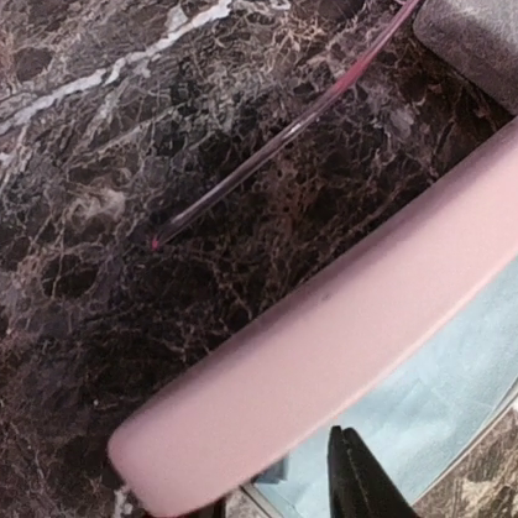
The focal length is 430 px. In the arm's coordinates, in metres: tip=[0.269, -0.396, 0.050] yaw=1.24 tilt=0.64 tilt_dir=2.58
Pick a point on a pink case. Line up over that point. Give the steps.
Pink case: pixel (280, 381)
Where the gripper would land: (258, 413)
Error right in the picture ≈ -0.007 m (as if seen from straight overhead; perspective puts the point's pixel right of the landing spot)
Error up in the picture ≈ 0.025 m
Picture right, in the arm's axes = (cos(yaw), sin(yaw)) = (cos(1.24), sin(1.24)) = (0.325, 0.946)
Picture up, in the arm's axes = (-sin(yaw), cos(yaw)) = (-0.946, 0.325)
Move = error right × picture right + error up × picture up = -0.007 × (0.325, 0.946) + 0.025 × (-0.946, 0.325) = (-0.026, 0.002) m
Goal = tip + move = (0.269, -0.396) + (-0.026, 0.002) = (0.243, -0.394) m
Length of the move = √((-0.026)² + 0.002²) = 0.026 m
Already lined up (within 0.02 m)? 0.026 ≥ 0.02, so no
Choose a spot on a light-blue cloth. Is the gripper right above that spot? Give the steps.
Light-blue cloth: pixel (433, 406)
Where the gripper would land: (258, 413)
Error right in the picture ≈ 0.061 m
Error up in the picture ≈ -0.003 m
Picture right, in the arm's axes = (cos(yaw), sin(yaw)) = (cos(1.24), sin(1.24)) = (0.325, 0.946)
Picture up, in the arm's axes = (-sin(yaw), cos(yaw)) = (-0.946, 0.325)
Move = error right × picture right + error up × picture up = 0.061 × (0.325, 0.946) + (-0.003) × (-0.946, 0.325) = (0.023, 0.057) m
Goal = tip + move = (0.269, -0.396) + (0.023, 0.057) = (0.292, -0.339) m
Length of the move = √(0.023² + 0.057²) = 0.061 m
Lined up (within 0.02 m)? 0.061 ≥ 0.02, so no
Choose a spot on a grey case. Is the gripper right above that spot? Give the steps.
Grey case: pixel (496, 17)
Where the gripper would land: (258, 413)
Error right in the picture ≈ 0.087 m
Error up in the picture ≈ 0.135 m
Picture right, in the arm's axes = (cos(yaw), sin(yaw)) = (cos(1.24), sin(1.24)) = (0.325, 0.946)
Picture up, in the arm's axes = (-sin(yaw), cos(yaw)) = (-0.946, 0.325)
Move = error right × picture right + error up × picture up = 0.087 × (0.325, 0.946) + 0.135 × (-0.946, 0.325) = (-0.099, 0.126) m
Goal = tip + move = (0.269, -0.396) + (-0.099, 0.126) = (0.170, -0.270) m
Length of the move = √((-0.099)² + 0.126²) = 0.160 m
Lined up (within 0.02 m)? 0.160 ≥ 0.02, so no
